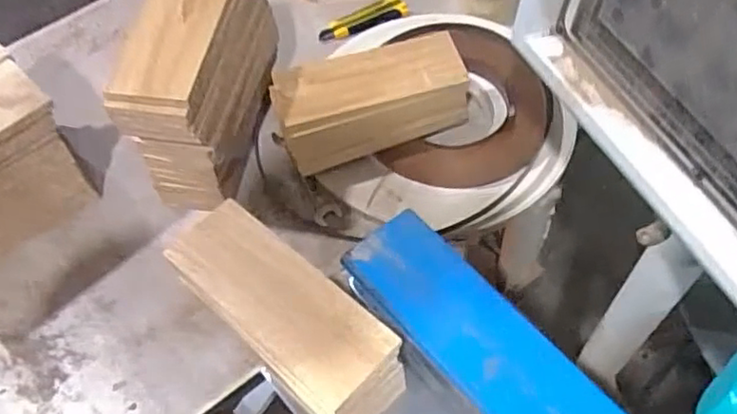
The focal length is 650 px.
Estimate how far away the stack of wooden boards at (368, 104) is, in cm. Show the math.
Edge pixels: (279, 132), (466, 70)
Actual size ≈ 26.3 cm
Apparent size = sqrt((466 - 279)^2 + (132 - 70)^2) = 197 px
Depth = focal length * actual size / apparent size = 650 * 26.3 / 197 = 86.8 cm
